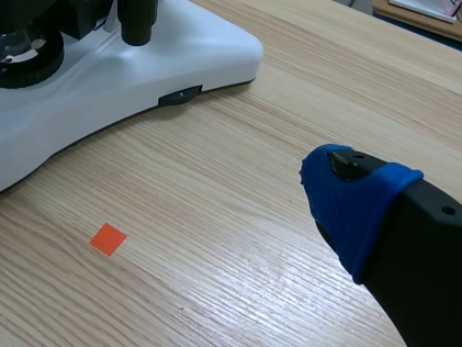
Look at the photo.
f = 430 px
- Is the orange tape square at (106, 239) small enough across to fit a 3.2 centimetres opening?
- yes
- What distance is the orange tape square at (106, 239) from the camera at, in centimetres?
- about 31.0 centimetres
